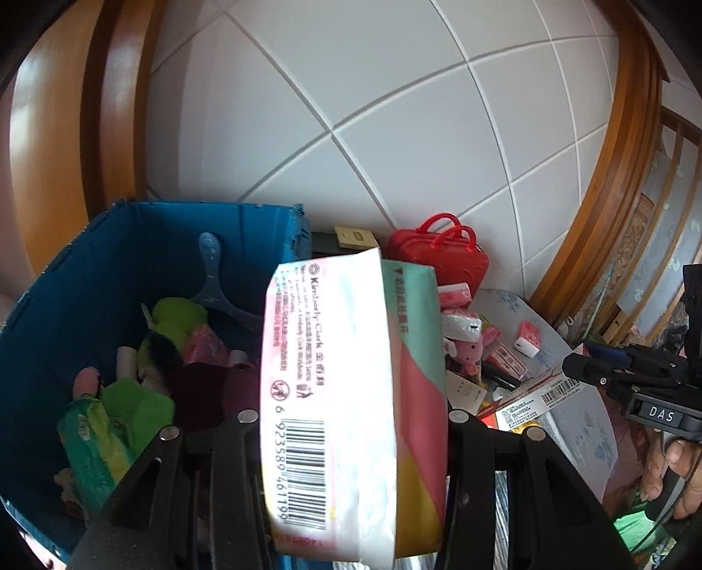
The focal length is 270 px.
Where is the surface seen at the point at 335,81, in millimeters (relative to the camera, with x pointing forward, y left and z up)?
(455, 30, 473)

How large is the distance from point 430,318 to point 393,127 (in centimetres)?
63.3

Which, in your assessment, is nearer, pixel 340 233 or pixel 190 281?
pixel 190 281

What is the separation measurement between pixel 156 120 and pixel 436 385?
0.70 metres

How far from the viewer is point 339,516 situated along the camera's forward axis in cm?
5.7

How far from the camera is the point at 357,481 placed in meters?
0.06

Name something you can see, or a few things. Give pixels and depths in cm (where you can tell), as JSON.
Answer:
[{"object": "open blue container", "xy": [145, 246], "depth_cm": 44.9}, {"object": "soft pack", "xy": [351, 408], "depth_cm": 7.2}, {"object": "green packet", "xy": [87, 443]}]

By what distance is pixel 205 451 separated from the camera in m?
0.07

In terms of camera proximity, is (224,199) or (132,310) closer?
(132,310)

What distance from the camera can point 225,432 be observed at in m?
0.07

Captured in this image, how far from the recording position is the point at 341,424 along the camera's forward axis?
70 millimetres

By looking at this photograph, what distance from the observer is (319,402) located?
0.07 m

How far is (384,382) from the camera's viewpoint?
7.3cm

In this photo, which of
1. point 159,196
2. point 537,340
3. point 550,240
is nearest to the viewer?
point 159,196

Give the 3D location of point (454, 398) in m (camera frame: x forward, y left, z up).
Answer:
(0.526, -0.228, -0.223)

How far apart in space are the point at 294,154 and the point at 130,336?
54.4cm

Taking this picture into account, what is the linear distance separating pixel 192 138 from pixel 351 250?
1.543 ft

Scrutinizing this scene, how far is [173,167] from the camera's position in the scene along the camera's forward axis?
0.48 metres
